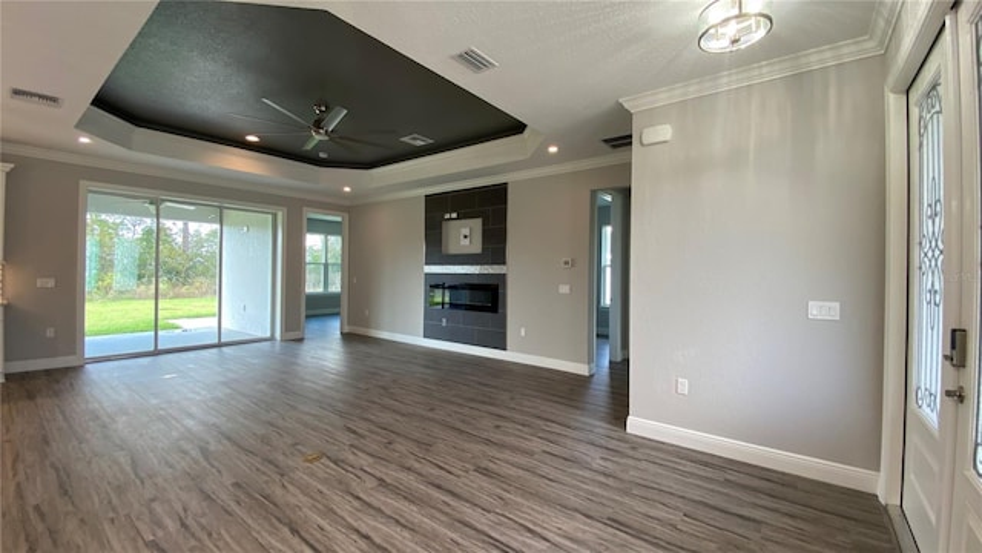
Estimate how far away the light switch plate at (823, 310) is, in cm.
261.7
